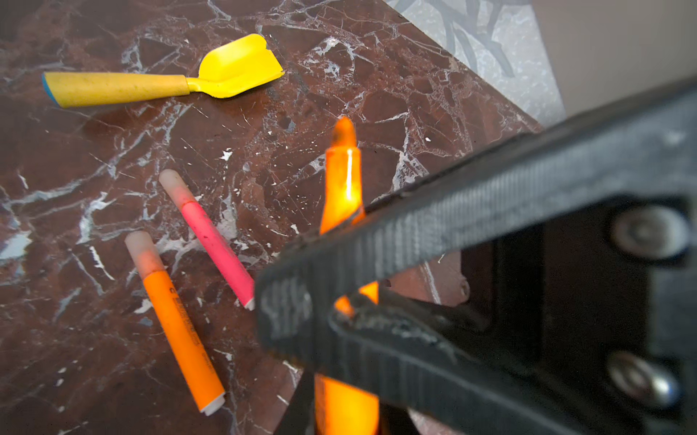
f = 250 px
Question: Pushing it away from the image centre, which direction does the translucent pinkish-tan pen cap at (172, 183) go: left or right?
Answer: left

Question: Suppose you tipped the photo onto its side so its top edge faced right. Which of the red-pink marker pen at (223, 257) or the orange pen at (207, 388) would sit nearer the left edge?
Answer: the orange pen

